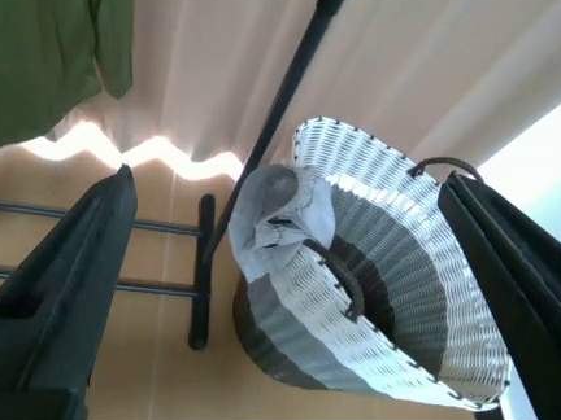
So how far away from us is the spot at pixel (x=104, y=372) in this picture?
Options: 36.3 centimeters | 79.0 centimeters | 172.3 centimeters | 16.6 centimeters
79.0 centimeters
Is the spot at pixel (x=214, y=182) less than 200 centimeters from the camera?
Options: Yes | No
Yes
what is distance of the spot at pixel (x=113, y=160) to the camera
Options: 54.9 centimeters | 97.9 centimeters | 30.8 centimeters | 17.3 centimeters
97.9 centimeters
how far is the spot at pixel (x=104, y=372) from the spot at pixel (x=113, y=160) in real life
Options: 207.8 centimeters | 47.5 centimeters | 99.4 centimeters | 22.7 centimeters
47.5 centimeters
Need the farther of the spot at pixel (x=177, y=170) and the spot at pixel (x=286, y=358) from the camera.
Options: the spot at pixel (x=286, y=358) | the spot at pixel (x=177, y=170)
the spot at pixel (x=177, y=170)
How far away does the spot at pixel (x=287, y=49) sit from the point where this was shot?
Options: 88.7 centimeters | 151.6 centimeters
88.7 centimeters
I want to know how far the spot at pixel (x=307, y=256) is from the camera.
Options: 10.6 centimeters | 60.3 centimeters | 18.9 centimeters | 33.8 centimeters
60.3 centimeters
